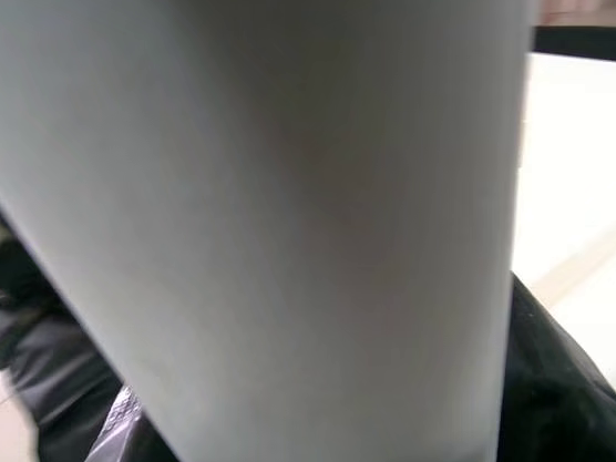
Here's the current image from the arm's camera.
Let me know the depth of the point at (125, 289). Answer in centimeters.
5.6 cm
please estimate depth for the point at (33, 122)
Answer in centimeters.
4.6 cm
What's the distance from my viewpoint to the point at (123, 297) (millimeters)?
56 mm
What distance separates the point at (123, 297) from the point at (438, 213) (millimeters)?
40 mm
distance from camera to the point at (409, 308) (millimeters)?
54 mm
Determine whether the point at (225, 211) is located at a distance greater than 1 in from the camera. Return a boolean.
True
